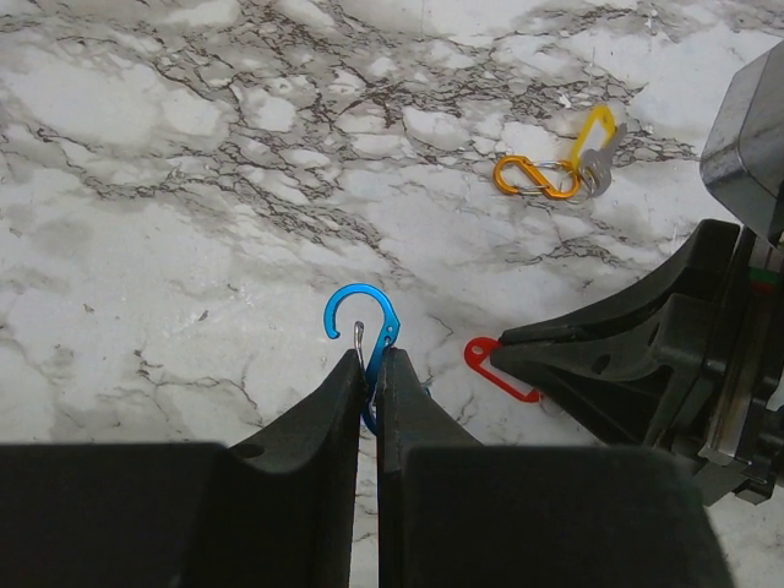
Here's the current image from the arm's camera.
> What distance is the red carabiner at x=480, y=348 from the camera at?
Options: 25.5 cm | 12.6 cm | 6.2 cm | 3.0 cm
25.5 cm
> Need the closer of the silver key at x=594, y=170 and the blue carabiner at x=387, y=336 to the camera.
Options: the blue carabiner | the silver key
the blue carabiner
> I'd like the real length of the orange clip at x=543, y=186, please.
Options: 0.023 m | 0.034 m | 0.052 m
0.052 m
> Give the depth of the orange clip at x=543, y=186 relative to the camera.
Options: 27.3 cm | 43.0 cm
27.3 cm
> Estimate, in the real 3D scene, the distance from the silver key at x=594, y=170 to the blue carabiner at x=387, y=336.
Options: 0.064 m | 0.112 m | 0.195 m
0.195 m
